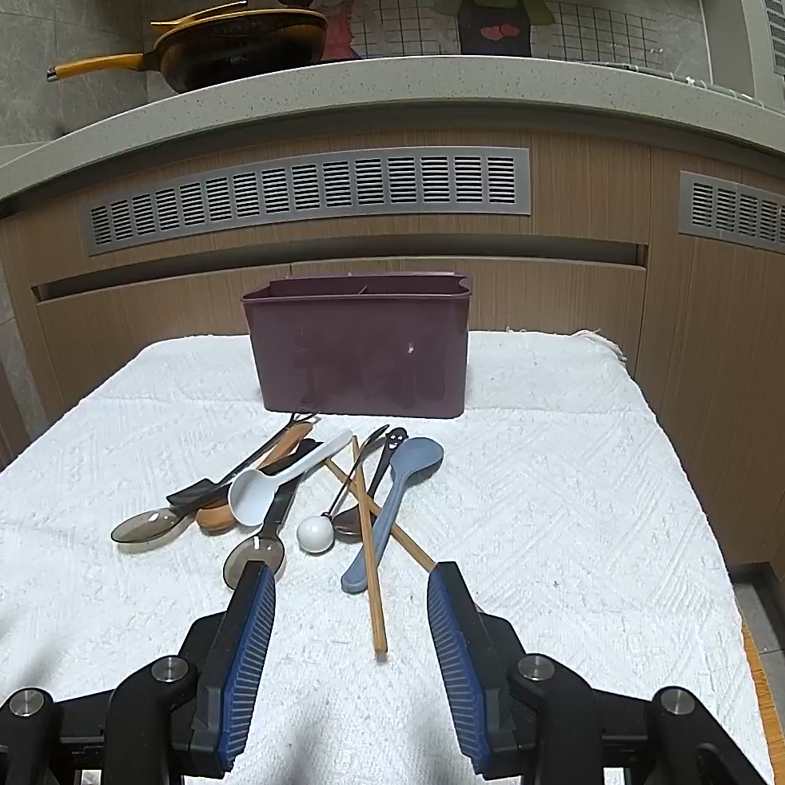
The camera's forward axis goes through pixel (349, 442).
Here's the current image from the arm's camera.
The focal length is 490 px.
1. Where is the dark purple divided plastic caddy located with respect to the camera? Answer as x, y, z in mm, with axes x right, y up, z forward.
(-6, 84, 390)
